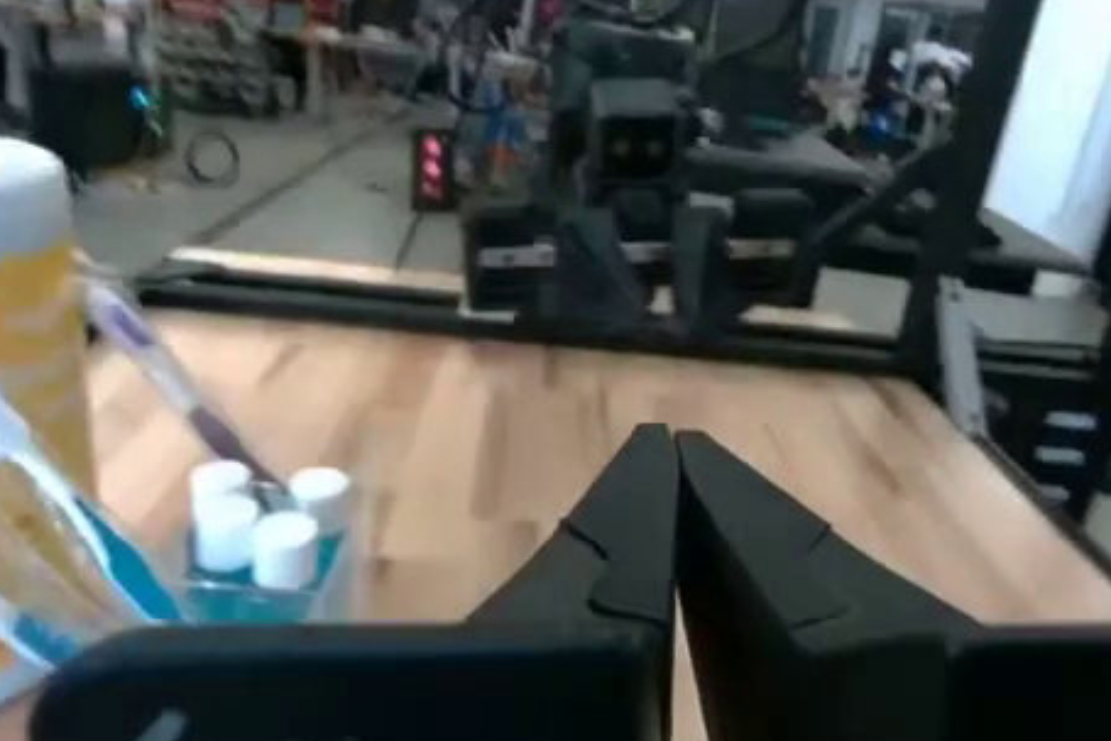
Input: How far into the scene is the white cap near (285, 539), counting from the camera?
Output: 0.288 metres.
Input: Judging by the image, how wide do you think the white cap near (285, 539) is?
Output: 0.022 metres.
